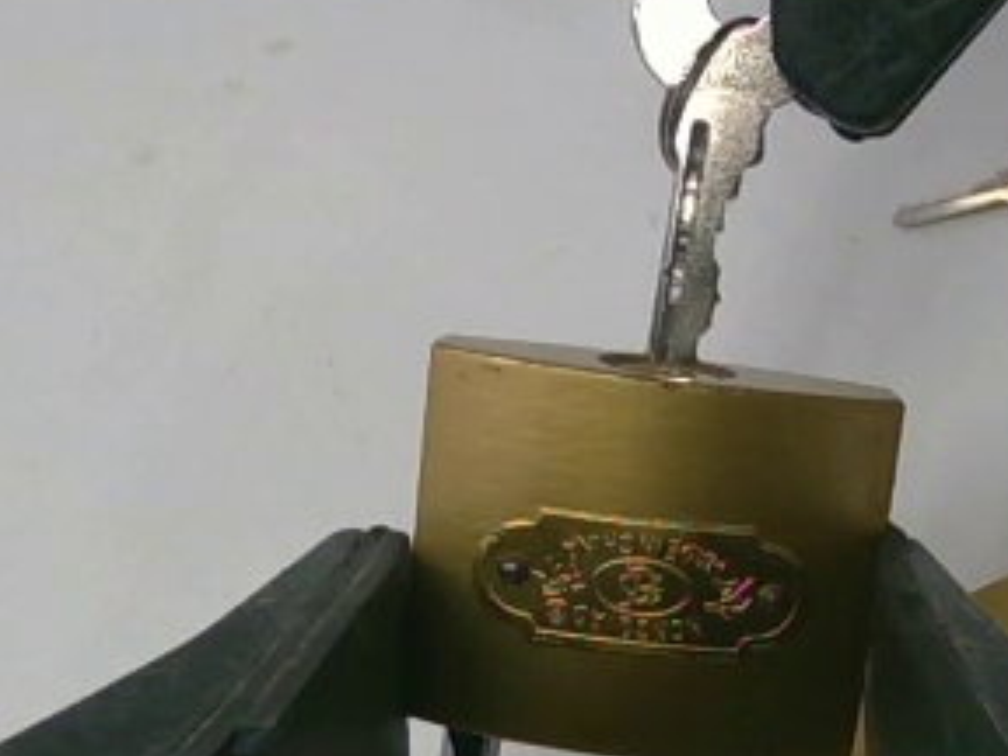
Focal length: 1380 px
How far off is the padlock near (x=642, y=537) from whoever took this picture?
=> Approx. 13.4 centimetres
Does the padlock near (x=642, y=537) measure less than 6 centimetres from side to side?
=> Yes
